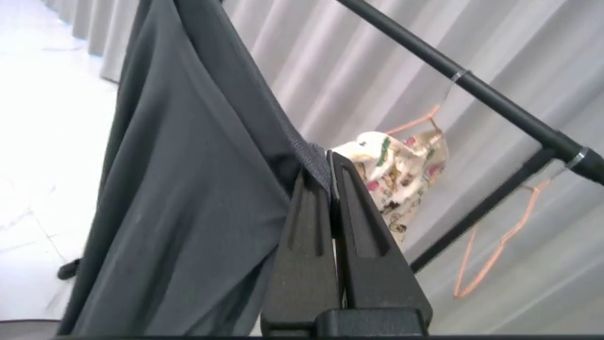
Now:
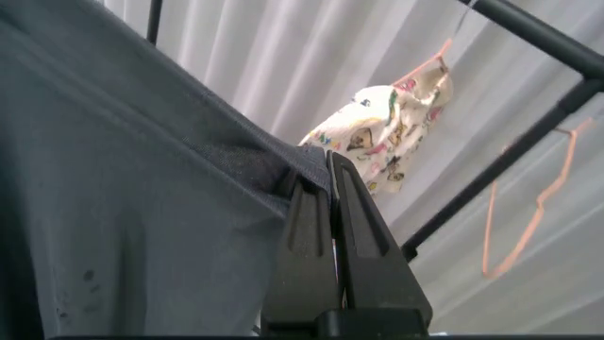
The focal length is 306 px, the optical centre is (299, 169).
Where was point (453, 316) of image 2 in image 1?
out of view
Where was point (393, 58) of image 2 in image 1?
[394, 116]
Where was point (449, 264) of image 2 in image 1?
[435, 319]
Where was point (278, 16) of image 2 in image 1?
[297, 69]
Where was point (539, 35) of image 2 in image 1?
[509, 111]
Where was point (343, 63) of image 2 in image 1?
[350, 116]
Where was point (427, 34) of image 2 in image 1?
[426, 100]
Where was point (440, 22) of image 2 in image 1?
[437, 91]
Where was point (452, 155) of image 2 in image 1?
[443, 210]
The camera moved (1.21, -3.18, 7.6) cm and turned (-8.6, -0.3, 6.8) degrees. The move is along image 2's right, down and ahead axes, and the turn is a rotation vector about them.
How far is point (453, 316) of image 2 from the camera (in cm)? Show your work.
In image 1: out of view, so can't triangulate
Depth by eye ~ 125.0 cm
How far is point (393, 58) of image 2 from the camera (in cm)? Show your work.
In image 1: (394, 116)
Lens distortion: small
With the camera's turn undone = (394, 116) rotated by (8.6, 0.3, -6.8) degrees = (390, 55)
Shift in x = 390 - 393 = -3 px, too small to triangulate
Depth by eye ~ 103.3 cm
